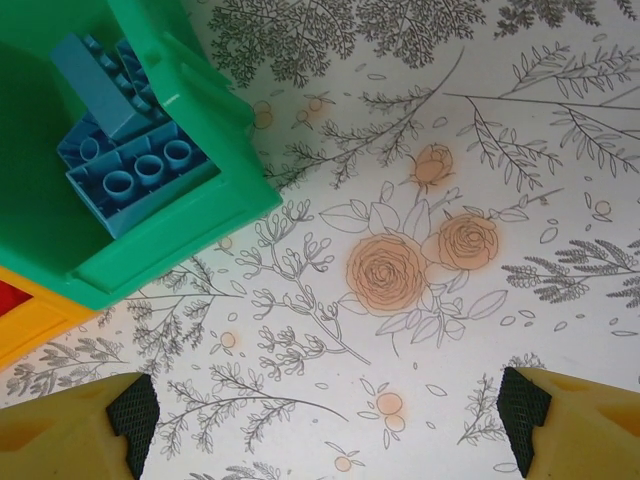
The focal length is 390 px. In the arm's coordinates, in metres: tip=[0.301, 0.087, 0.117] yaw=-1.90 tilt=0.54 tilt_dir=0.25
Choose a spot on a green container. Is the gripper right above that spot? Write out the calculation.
Green container: pixel (54, 244)
Spot straight below the gripper: (391, 313)
Offset right in the image ~ -0.156 m
Offset up in the image ~ 0.036 m
Image right, in the arm's axes = (cos(yaw), sin(yaw)) = (cos(-1.90), sin(-1.90)) = (-0.323, -0.946)
Image up, in the arm's axes = (-sin(yaw), cos(yaw)) = (0.946, -0.323)
Move = offset right * image right + offset up * image up = -0.156 * (-0.323, -0.946) + 0.036 * (0.946, -0.323) = (0.084, 0.136) m
New position = tip + move = (0.301, 0.087) + (0.084, 0.136) = (0.385, 0.223) m
Length of the move = sqrt(0.084**2 + 0.136**2) = 0.160 m
Lined up (within 0.02 m)? 0.160 >= 0.02, so no
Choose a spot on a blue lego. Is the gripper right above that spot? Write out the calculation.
Blue lego: pixel (138, 177)
Spot straight below the gripper: (391, 313)
Offset right in the image ~ -0.113 m
Offset up in the image ~ 0.068 m
Image right, in the arm's axes = (cos(yaw), sin(yaw)) = (cos(-1.90), sin(-1.90)) = (-0.323, -0.946)
Image up, in the arm's axes = (-sin(yaw), cos(yaw)) = (0.946, -0.323)
Move = offset right * image right + offset up * image up = -0.113 * (-0.323, -0.946) + 0.068 * (0.946, -0.323) = (0.101, 0.085) m
New position = tip + move = (0.301, 0.087) + (0.101, 0.085) = (0.402, 0.172) m
Length of the move = sqrt(0.101**2 + 0.085**2) = 0.132 m
Lined up (within 0.02 m)? 0.132 >= 0.02, so no
